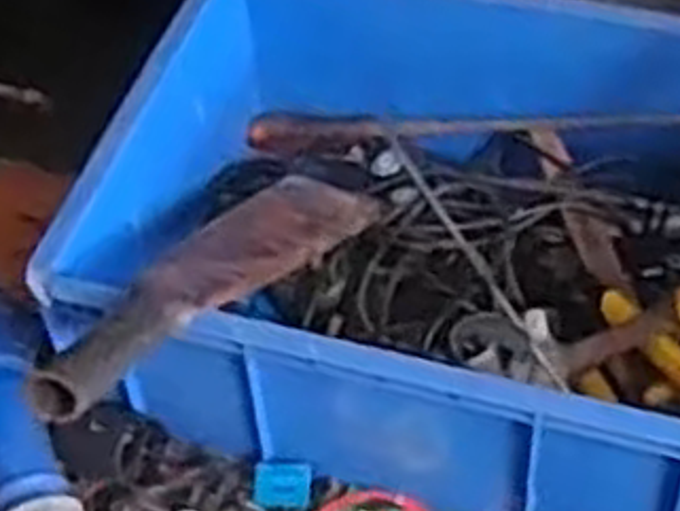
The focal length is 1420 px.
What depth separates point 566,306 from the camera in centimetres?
105.3

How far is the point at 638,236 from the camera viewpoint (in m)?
1.06

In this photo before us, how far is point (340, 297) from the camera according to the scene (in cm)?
102.6

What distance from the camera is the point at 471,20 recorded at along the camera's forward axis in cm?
111.9

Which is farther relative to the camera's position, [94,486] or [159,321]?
[94,486]

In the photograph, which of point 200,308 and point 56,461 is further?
point 56,461

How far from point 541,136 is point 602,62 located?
7.5cm

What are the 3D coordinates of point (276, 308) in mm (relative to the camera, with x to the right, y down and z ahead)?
(-45, 38, 1027)

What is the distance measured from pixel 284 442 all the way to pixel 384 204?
0.674ft

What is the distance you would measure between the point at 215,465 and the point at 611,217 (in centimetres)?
35.1

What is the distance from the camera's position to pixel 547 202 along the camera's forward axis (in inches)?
41.92

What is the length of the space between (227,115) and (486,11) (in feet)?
0.73

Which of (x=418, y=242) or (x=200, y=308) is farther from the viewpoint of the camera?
(x=418, y=242)

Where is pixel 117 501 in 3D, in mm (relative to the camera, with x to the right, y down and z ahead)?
(-147, 163, 949)

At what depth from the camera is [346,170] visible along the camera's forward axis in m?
1.13

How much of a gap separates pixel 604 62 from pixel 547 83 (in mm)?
49

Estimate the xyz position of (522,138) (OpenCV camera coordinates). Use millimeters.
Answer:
(148, -94, 1150)

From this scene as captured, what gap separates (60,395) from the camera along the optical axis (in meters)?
0.78

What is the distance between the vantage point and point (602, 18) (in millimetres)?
1088

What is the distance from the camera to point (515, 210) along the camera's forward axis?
41.48 inches

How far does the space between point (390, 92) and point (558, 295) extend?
22.7 cm
